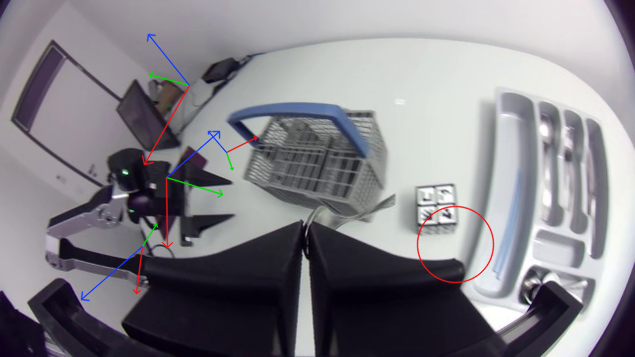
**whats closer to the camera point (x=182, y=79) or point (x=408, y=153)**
Point (x=408, y=153)

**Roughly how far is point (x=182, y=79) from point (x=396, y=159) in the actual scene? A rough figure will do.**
2081 mm

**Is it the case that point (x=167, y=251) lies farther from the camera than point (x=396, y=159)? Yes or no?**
Yes

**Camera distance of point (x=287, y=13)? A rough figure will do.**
673 mm

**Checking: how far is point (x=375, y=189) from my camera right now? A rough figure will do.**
354 mm

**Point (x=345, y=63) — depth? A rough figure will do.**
615 mm

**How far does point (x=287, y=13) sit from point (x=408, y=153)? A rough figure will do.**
653 mm

